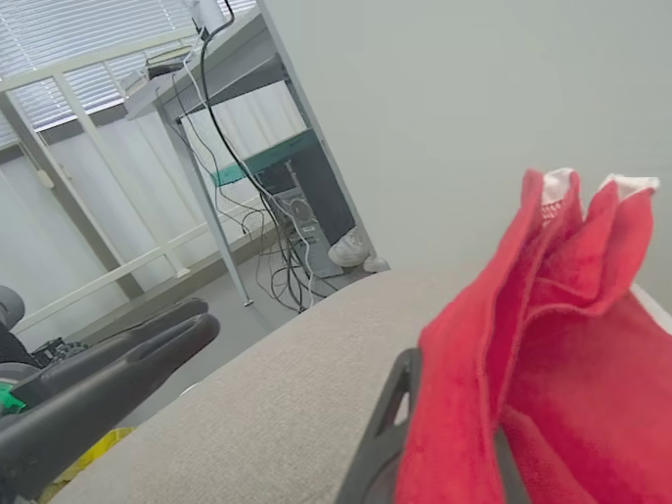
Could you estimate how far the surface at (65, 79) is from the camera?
About 2.66m.

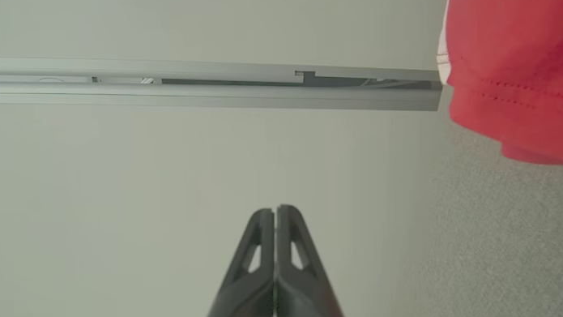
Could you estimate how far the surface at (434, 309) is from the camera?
About 0.37m.

